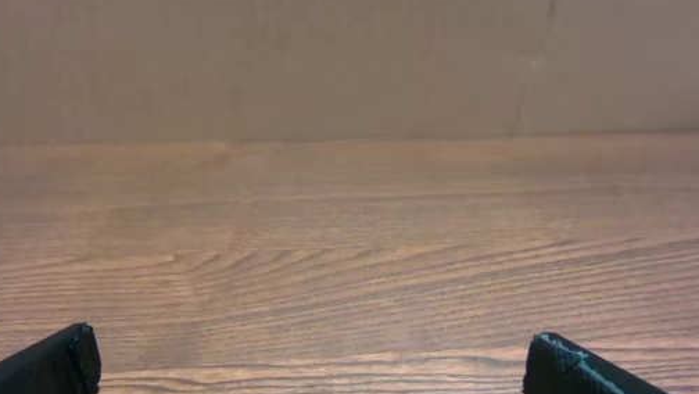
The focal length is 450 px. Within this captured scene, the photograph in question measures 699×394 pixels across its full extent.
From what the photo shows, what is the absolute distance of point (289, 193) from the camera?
48.9cm

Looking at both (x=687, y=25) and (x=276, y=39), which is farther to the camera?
(x=687, y=25)

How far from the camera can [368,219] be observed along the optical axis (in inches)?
17.89

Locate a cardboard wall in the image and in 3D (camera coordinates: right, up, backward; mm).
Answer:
(287,36), at (-75, 194, -539)

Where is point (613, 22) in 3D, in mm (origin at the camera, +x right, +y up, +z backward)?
(339, 224, -599)

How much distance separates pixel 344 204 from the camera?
0.48m

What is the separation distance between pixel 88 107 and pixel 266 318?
40.4 centimetres

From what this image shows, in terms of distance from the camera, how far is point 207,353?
0.30m

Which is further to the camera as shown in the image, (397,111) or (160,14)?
(397,111)

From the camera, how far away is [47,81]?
52.2 centimetres

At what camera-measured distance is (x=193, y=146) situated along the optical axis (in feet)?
1.92

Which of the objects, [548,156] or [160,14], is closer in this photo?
[160,14]

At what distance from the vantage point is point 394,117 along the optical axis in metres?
0.62

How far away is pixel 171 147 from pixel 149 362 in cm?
35.1

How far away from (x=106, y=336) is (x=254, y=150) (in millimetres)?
322

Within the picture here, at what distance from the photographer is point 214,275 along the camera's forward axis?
0.37 meters

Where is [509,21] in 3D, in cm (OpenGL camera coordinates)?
(19.9, 21.9, -57.4)

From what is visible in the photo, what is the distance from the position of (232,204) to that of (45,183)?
0.22m
